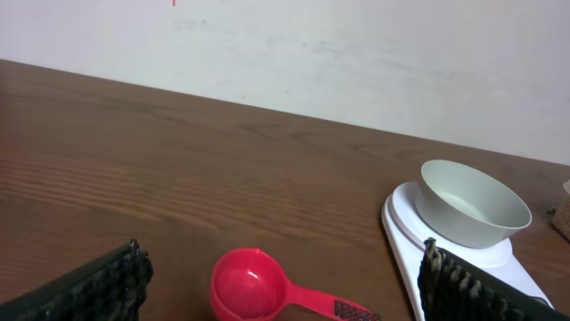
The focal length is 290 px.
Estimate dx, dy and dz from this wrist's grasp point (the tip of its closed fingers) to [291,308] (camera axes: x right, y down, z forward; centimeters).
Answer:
(0.4, 9.5, 15.6)

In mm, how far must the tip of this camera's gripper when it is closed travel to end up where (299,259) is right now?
214

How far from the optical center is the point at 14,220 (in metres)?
0.269

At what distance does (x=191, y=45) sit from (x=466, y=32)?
0.526 metres

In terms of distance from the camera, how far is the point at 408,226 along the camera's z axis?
32.1 centimetres

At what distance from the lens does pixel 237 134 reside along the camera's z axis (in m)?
0.491

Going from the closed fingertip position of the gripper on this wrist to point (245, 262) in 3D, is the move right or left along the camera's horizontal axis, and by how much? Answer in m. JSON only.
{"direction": "left", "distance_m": 0.037}

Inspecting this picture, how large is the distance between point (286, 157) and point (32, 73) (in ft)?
1.645

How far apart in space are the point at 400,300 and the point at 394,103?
0.436 metres

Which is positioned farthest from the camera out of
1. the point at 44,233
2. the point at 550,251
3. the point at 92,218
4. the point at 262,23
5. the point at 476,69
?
the point at 476,69

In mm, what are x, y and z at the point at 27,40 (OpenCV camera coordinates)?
(-501, -231, 551)

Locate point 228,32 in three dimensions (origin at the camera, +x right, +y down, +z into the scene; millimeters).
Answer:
(-112, -242, 544)

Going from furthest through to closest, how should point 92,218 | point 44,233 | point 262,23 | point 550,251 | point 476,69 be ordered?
point 476,69 → point 262,23 → point 550,251 → point 92,218 → point 44,233

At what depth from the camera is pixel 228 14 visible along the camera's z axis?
530 mm

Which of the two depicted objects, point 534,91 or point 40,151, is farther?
point 534,91

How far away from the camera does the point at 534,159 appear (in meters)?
0.682

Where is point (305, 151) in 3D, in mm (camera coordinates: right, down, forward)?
(29, -16, 490)

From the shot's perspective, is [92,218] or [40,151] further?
[40,151]

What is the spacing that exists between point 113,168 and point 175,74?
29.4 centimetres

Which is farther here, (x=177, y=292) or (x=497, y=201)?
(x=497, y=201)

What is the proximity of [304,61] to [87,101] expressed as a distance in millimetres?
393

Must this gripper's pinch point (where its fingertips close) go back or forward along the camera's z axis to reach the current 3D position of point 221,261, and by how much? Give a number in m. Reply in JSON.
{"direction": "forward", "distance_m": 0.144}

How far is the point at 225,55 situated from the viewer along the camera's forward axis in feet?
1.856

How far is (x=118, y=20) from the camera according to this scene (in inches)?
21.01

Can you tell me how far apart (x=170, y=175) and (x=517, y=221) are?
40.2cm

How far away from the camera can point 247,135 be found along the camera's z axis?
1.623ft

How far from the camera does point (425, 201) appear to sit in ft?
1.051
